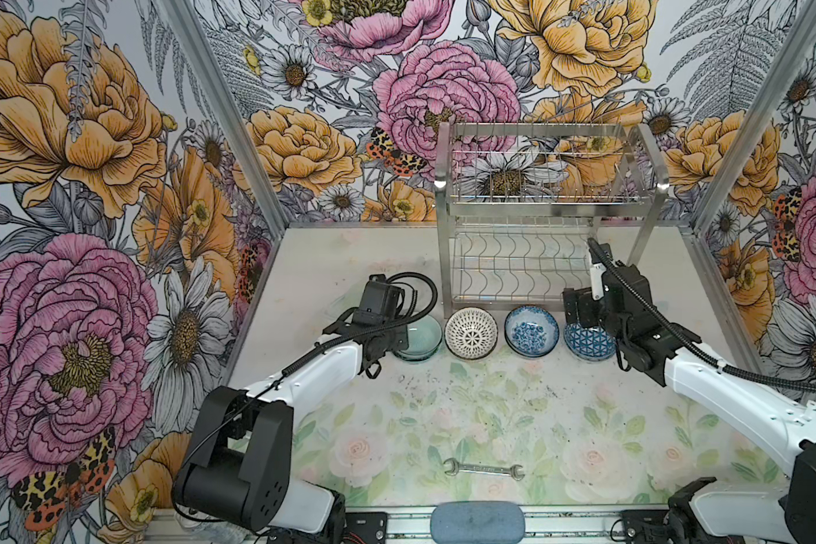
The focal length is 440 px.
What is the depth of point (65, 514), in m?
0.604
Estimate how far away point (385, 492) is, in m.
0.797
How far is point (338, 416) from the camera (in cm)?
88.5
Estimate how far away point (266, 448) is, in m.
0.438
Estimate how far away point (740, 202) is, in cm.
110.8
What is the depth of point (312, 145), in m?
1.064
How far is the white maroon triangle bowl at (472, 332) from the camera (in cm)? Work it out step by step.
Edges: (452, 313), (491, 352)
Actual size ≈ 11.8 cm
Size in pixels = sqrt((491 - 452)^2 + (352 - 313)^2) = 55 px
Distance = focal length * actual size / size in pixels = 440 * 11.8 / 55 = 94.4 cm
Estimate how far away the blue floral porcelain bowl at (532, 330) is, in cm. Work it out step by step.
Edges: (513, 310), (552, 349)
Actual size ≈ 11.7 cm
Size in pixels = sqrt((552 - 513)^2 + (349 - 310)^2) = 55 px
Distance = focal length * actual size / size in pixels = 440 * 11.7 / 55 = 93.6 cm
